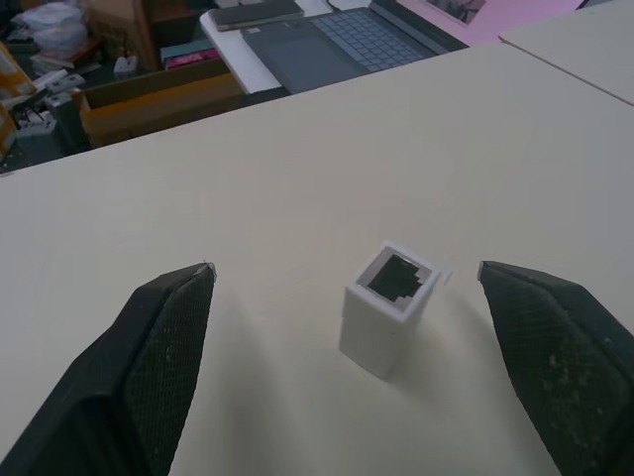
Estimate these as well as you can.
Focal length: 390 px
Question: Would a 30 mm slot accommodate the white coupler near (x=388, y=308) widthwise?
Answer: Yes

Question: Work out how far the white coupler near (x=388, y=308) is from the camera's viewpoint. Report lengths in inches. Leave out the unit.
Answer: 3.5

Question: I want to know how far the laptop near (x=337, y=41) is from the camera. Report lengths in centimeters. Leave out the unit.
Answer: 52.4

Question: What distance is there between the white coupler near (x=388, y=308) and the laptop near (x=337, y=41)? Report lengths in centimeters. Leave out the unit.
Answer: 52.0

